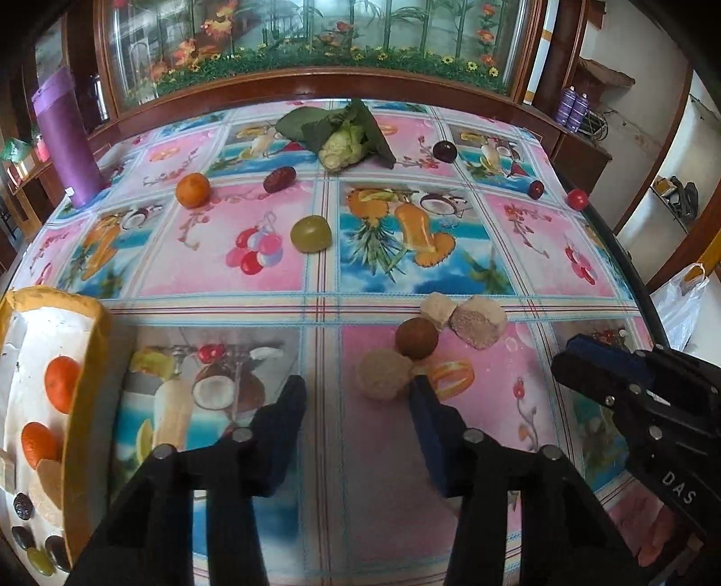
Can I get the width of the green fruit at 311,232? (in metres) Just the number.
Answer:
0.025
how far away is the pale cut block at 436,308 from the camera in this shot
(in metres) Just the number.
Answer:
0.137
